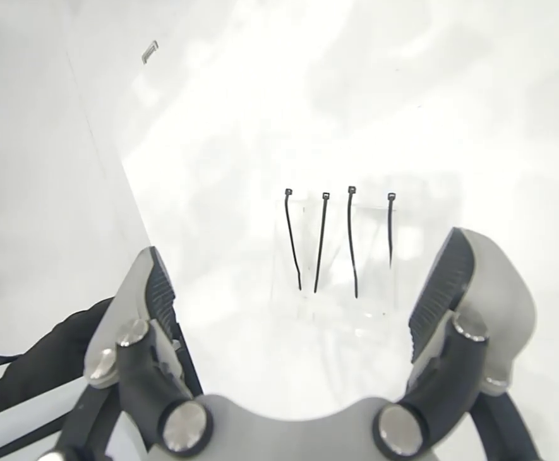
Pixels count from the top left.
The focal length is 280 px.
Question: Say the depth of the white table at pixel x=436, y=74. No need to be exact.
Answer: 8 inches

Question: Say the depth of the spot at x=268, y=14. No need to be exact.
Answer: 10 inches

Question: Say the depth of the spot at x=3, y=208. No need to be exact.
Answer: 92 inches

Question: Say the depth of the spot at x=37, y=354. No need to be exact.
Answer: 34 inches

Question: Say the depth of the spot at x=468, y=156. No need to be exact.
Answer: 7 inches

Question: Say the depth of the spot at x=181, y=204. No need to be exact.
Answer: 13 inches

